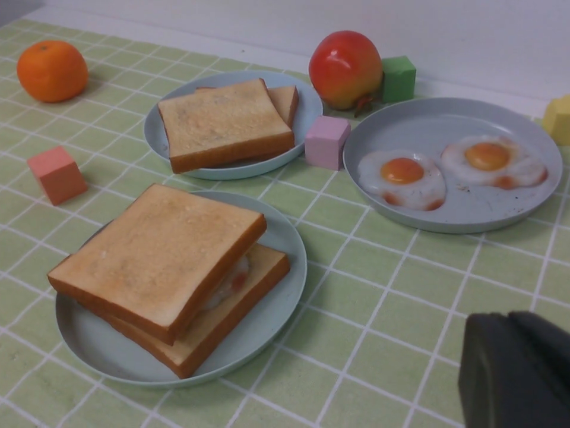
<question>What depth would a depth sensor at the camera report for the spot at x=263, y=312?</question>
<answer>392 millimetres or so.</answer>
<question>Quick one: depth of the spot at x=273, y=295?</question>
<answer>It's about 403 millimetres away.</answer>
<question>What distance is the spot at x=240, y=365 from the camera at?</question>
<answer>Somewhere near 353 millimetres.</answer>
<question>Find the distance between the spot at x=387, y=324 and the spot at x=132, y=292.</question>
<answer>About 177 millimetres apart.</answer>
